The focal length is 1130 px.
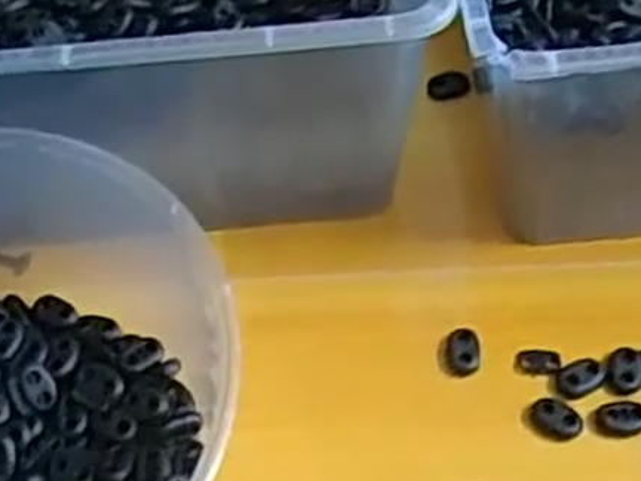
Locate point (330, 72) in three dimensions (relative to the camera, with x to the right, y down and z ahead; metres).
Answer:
(0.004, -0.078, 0.522)

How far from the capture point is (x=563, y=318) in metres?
0.507

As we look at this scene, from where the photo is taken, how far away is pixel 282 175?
1.772 feet

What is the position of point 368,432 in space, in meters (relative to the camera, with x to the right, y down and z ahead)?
(0.020, 0.081, 0.482)

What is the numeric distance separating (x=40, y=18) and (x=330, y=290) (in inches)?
7.86

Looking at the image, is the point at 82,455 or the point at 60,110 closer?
the point at 82,455

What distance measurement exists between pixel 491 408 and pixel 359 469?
0.062 m

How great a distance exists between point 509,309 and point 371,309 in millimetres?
63

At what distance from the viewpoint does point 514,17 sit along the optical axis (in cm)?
54.1

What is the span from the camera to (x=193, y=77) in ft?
1.720

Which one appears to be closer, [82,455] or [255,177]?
[82,455]

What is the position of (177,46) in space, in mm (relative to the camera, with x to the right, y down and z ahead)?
(-54, -73, 429)

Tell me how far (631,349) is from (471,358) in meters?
0.069

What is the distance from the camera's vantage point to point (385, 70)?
51.7cm

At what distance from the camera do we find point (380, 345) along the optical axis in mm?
509

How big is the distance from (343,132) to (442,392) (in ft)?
0.426

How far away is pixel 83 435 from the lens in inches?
18.65

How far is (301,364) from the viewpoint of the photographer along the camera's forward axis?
50.3 cm

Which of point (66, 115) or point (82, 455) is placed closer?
point (82, 455)

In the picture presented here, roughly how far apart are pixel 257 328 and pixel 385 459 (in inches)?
3.35

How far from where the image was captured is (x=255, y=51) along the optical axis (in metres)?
0.425
